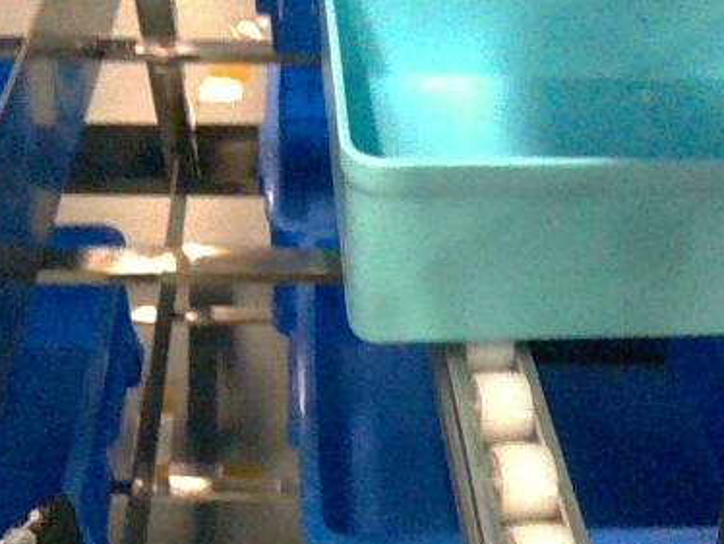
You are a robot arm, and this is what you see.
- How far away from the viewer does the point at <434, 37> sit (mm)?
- ~484 mm
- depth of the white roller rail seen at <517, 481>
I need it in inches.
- ~11.4 in
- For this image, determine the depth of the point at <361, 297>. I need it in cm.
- ~31.6 cm
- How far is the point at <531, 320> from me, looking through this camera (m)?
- ~0.332 m
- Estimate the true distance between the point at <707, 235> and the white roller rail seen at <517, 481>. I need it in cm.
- ~11.7 cm
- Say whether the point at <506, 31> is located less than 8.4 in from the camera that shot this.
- nope
